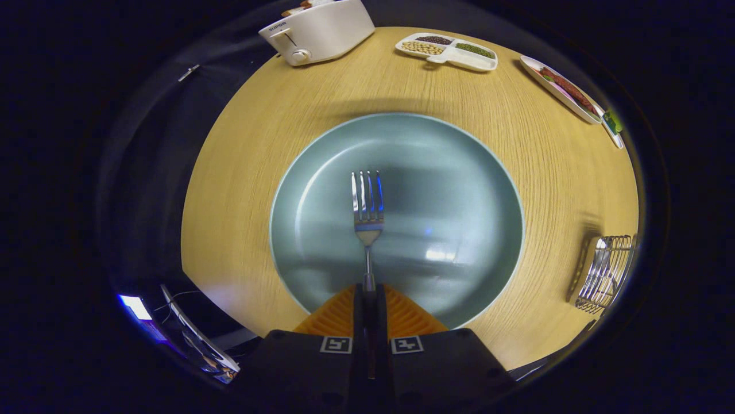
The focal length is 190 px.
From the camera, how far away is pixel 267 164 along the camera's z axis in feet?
0.673

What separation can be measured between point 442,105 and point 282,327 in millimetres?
360

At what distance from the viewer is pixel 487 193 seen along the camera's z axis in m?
0.134

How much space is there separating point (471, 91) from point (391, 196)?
0.618 ft

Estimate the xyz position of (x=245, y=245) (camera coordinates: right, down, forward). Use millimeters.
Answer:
(-164, 46, 201)

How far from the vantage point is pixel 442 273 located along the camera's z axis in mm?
144

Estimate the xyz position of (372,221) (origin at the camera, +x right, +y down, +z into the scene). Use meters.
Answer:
(0.001, 0.006, 0.157)

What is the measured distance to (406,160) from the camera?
158mm

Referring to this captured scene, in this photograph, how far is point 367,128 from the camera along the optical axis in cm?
15.2

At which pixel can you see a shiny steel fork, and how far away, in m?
(367, 207), 0.159 m

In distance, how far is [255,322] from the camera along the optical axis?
19.0cm

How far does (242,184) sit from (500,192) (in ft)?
0.974

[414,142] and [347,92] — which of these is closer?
[414,142]

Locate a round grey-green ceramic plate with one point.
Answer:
(459, 190)

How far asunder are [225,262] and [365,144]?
27.0cm

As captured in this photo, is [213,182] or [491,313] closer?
[491,313]

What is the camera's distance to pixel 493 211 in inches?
5.21

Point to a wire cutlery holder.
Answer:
(606,273)

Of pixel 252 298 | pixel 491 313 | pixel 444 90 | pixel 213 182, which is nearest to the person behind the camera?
pixel 491 313

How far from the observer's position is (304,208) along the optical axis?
0.171 metres
